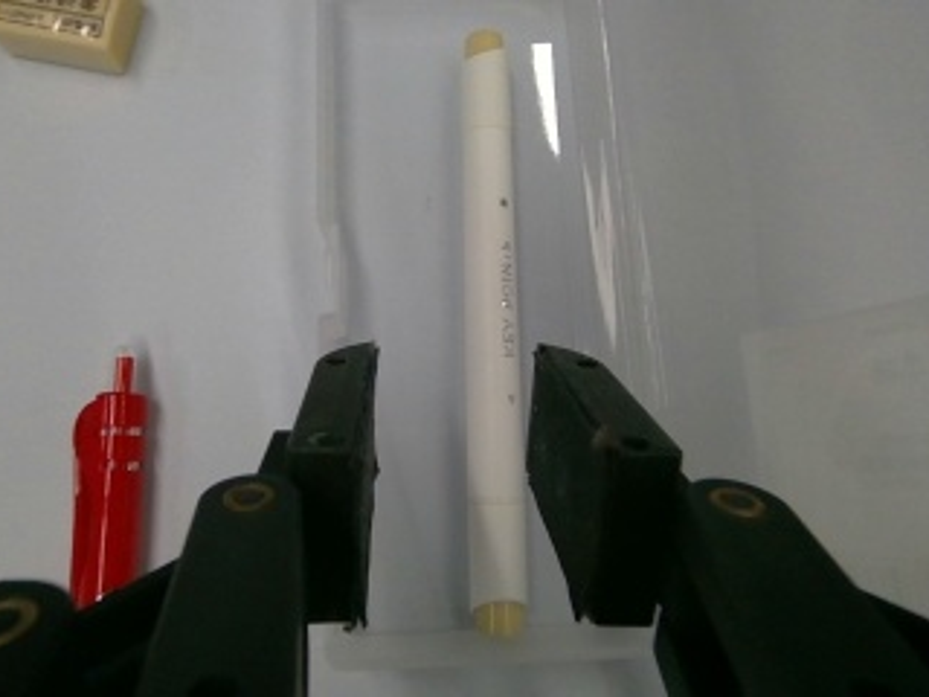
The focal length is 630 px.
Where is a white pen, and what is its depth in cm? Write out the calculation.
Location: (492, 323)
Opposite edges: (466, 333), (519, 332)
Apparent span = √((519 - 466)² + (333 - 332)²) = 53 px
True span ≈ 1.2 cm
Distance from the camera = focal length · true span / apparent span = 630 · 1.2 / 53 = 14.3 cm
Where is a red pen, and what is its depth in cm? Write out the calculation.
Location: (111, 419)
Opposite edges: (77, 478), (141, 480)
Apparent span = √((141 - 77)² + (480 - 478)²) = 64 px
True span ≈ 1.4 cm
Distance from the camera = focal length · true span / apparent span = 630 · 1.4 / 64 = 13.8 cm
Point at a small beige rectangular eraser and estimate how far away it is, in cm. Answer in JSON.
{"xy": [68, 33], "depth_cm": 15.8}
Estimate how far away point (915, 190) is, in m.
0.169
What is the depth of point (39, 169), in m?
0.164
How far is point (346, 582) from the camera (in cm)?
7.7
